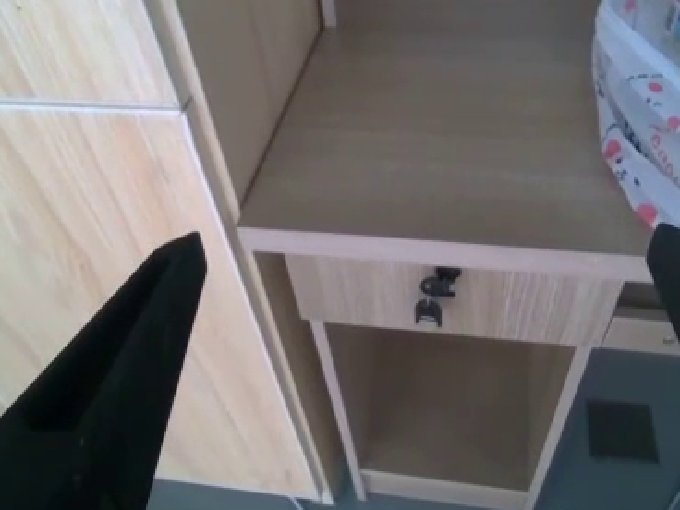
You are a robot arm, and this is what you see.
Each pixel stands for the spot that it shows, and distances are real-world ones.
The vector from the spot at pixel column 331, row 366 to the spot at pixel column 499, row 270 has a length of 24.5 cm.
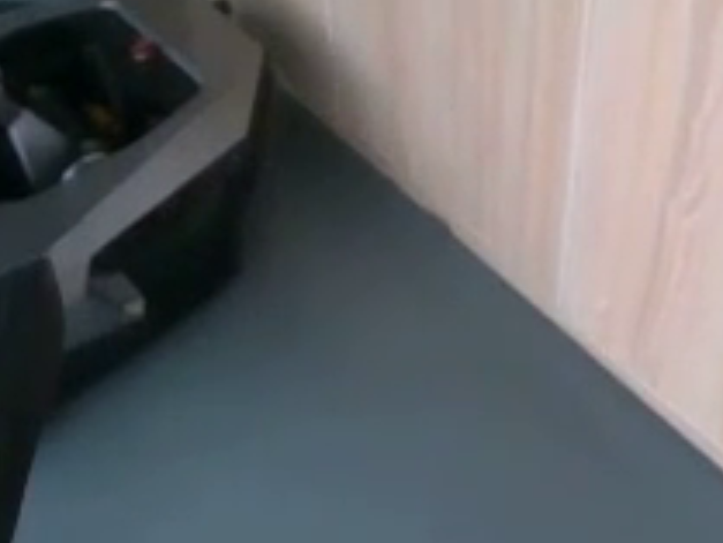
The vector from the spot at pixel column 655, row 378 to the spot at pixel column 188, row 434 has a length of 45.3 cm.
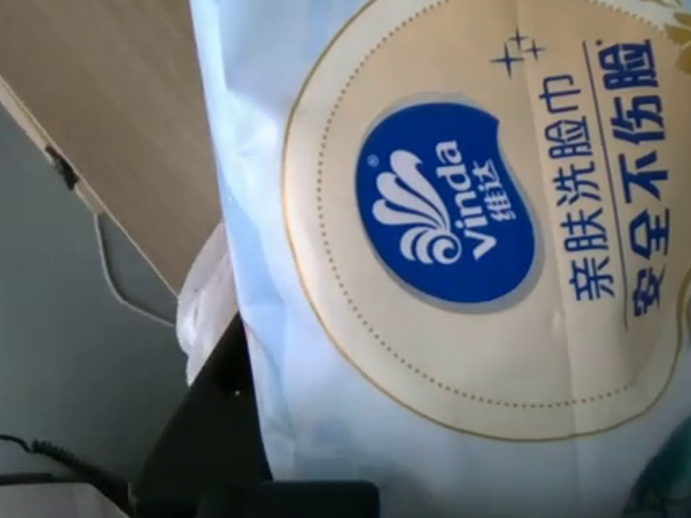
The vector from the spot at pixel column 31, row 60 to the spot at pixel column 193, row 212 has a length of 17.1 cm.
